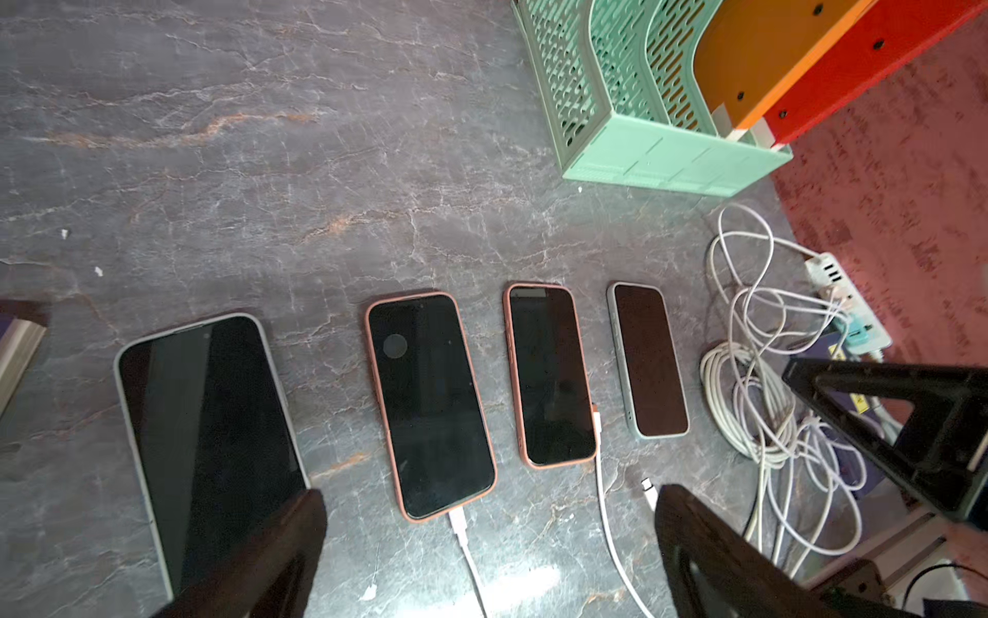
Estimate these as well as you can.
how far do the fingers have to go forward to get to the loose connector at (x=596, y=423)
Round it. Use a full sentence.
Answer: Moving straight along its axis, the tool tip reaches the level of the loose connector at (x=596, y=423) after 17 cm.
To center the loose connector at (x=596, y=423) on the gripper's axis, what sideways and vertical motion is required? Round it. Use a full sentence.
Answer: The in-plane displacement from the gripper axis to the loose connector at (x=596, y=423) amounts to 10 cm to the right and 14 cm down.
